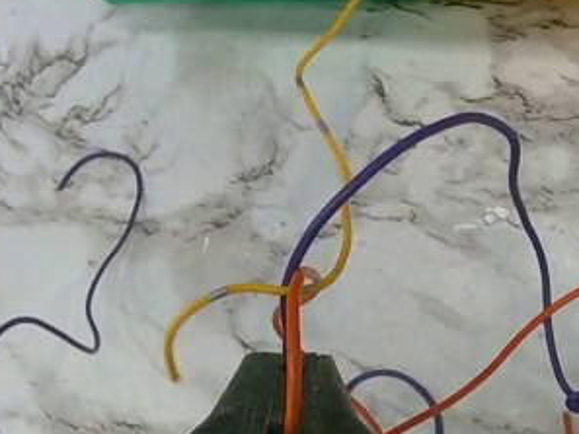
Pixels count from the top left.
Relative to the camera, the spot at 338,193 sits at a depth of 25 cm.
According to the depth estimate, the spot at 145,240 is 29 cm from the camera.
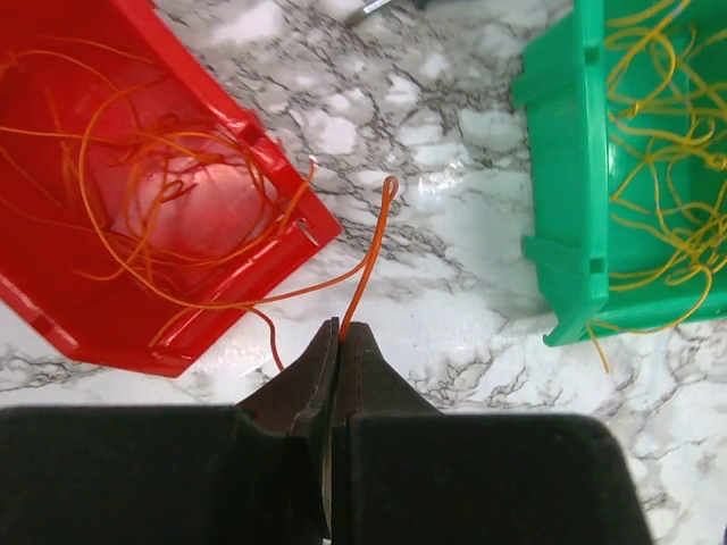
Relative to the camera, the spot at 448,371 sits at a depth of 28 cm.
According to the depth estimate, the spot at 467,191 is 27 cm from the camera.
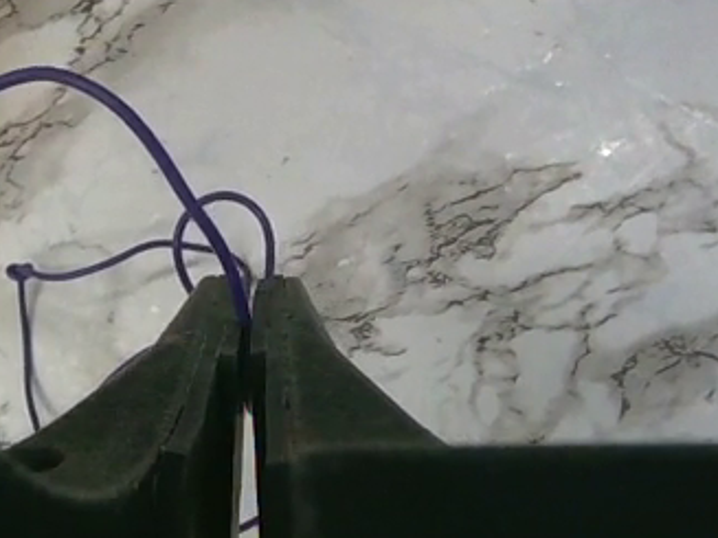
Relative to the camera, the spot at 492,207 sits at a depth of 22 cm.
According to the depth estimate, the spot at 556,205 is 22 cm from the camera.
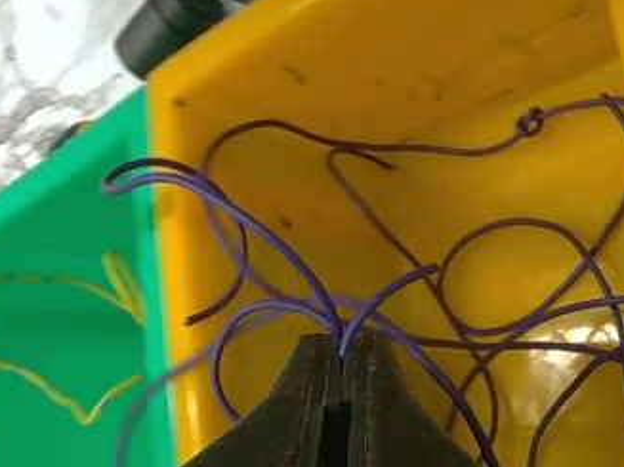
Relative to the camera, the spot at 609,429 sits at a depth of 17 cm.
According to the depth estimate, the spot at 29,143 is 41 cm from the camera.
